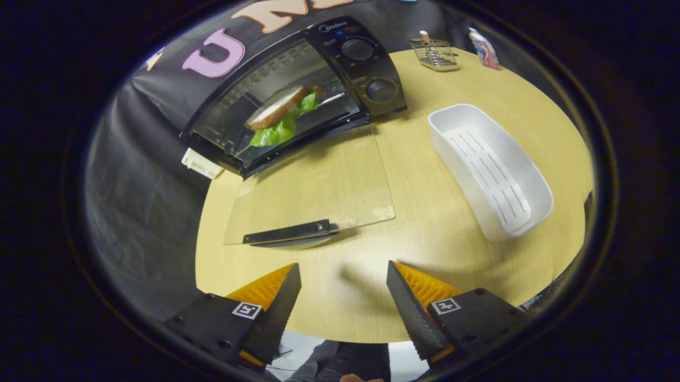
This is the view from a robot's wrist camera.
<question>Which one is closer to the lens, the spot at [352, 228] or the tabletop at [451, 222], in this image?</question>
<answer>tabletop at [451, 222]</answer>
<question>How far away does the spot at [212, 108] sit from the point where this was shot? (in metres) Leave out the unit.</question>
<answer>0.174</answer>
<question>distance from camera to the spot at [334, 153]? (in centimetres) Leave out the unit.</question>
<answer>25.2</answer>
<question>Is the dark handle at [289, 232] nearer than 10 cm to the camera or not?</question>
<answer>no</answer>
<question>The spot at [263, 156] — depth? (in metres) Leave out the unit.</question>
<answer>0.297</answer>
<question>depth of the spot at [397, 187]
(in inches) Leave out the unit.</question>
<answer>7.3</answer>
